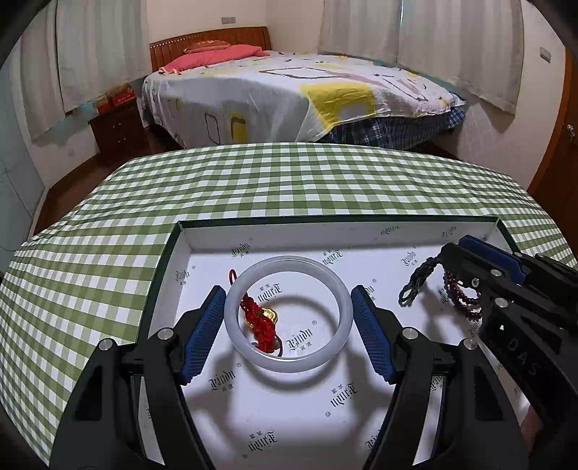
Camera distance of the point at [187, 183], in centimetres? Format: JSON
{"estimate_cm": 29.8}
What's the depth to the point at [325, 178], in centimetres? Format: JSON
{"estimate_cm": 29.3}
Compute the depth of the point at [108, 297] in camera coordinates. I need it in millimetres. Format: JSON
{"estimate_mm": 154}
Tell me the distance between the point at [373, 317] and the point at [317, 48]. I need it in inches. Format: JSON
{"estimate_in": 91.7}
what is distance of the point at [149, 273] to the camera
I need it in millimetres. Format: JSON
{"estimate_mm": 175}
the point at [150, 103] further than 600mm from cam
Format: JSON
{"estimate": true}
